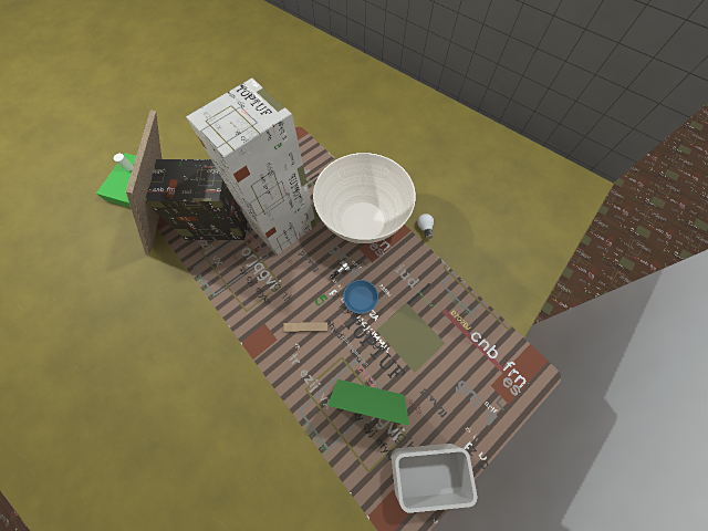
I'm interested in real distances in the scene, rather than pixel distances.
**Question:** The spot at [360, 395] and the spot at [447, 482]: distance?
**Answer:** approx. 16.4 cm

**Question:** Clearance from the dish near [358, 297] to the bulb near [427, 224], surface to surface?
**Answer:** approx. 12.5 cm

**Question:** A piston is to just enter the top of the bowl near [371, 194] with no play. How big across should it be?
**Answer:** approx. 15.7 cm

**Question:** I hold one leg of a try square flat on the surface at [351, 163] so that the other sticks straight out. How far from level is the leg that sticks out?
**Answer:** approx. 16 degrees

